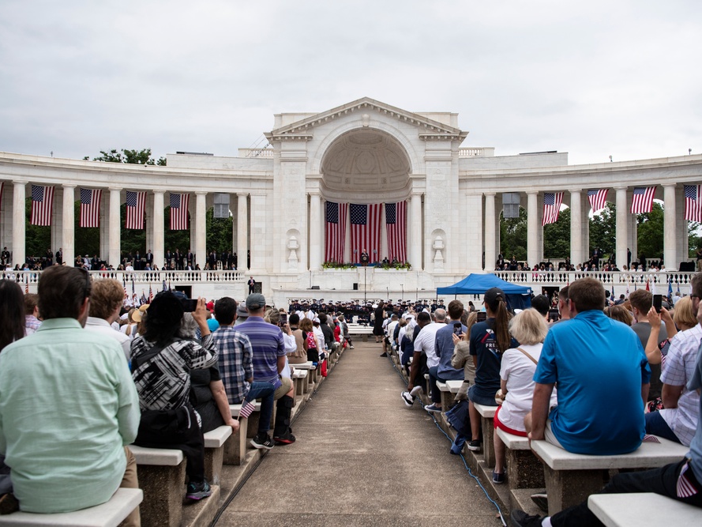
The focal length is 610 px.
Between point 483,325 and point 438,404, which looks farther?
point 438,404

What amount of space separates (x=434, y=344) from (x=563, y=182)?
116 ft

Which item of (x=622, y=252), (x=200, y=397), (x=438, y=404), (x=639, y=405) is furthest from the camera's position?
(x=622, y=252)

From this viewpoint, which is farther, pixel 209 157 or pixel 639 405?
pixel 209 157

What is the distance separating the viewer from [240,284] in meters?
42.1

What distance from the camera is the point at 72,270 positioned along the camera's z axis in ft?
13.5

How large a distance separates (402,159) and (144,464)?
4238 cm

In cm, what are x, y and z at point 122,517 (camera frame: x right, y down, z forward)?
(-147, 164, 398)

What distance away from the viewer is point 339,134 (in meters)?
43.3

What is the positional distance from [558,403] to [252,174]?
41941mm

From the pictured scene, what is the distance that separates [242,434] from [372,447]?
2052 millimetres

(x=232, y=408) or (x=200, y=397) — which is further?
(x=232, y=408)

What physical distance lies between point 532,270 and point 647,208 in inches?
318

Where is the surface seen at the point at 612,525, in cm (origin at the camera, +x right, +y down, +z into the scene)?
(161, 161, 374)

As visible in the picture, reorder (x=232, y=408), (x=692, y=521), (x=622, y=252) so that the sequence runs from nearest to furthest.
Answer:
(x=692, y=521)
(x=232, y=408)
(x=622, y=252)

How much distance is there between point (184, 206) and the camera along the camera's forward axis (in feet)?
143

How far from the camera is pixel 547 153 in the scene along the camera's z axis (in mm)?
45488

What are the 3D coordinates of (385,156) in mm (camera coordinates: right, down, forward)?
(2686, -8273, 47075)

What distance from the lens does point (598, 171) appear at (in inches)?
1650

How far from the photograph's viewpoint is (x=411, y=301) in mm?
37644

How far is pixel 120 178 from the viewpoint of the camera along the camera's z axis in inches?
1677

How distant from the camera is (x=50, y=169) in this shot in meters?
40.2

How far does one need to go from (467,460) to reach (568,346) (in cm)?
335
